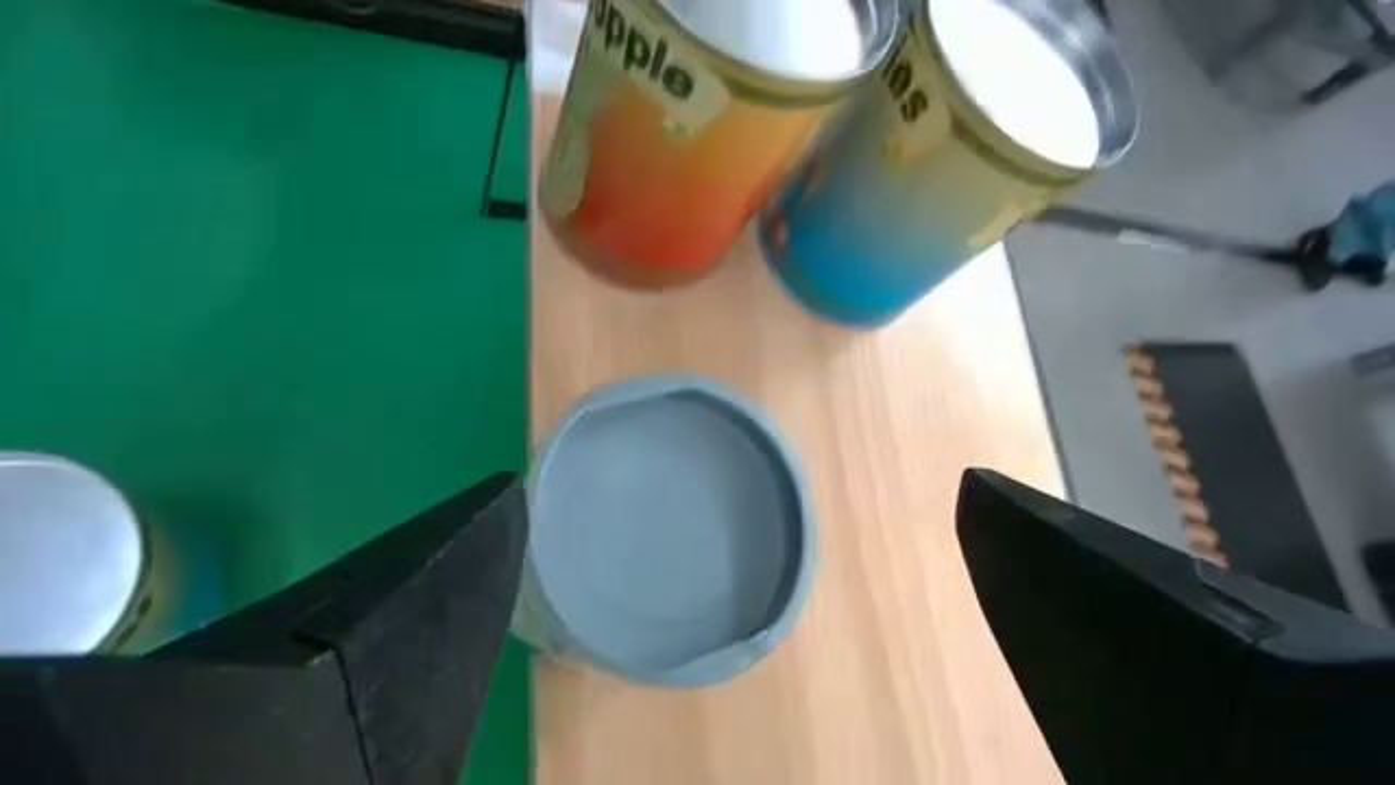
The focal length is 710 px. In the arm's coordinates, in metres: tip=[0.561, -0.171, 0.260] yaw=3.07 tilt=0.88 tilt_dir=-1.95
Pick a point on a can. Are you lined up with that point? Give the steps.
Can: at (986, 123)
Spot straight below the gripper: (685, 562)
Offset right in the picture ≈ 0.049 m
Offset up in the picture ≈ 0.084 m
Picture right, in the arm's axes = (cos(yaw), sin(yaw)) = (cos(3.07), sin(3.07)) = (-0.997, 0.072)
Picture up, in the arm's axes = (-sin(yaw), cos(yaw)) = (-0.072, -0.997)
Move = offset right × picture right + offset up × picture up = 0.049 × (-0.997, 0.072) + 0.084 × (-0.072, -0.997) = (-0.055, -0.080) m
New position = tip + move = (0.561, -0.171) + (-0.055, -0.080) = (0.506, -0.251) m
Distance to move = √((-0.055)² + (-0.080)²) = 0.097 m
Lined up (within 0.02 m)? 0.097 ≥ 0.02, so no
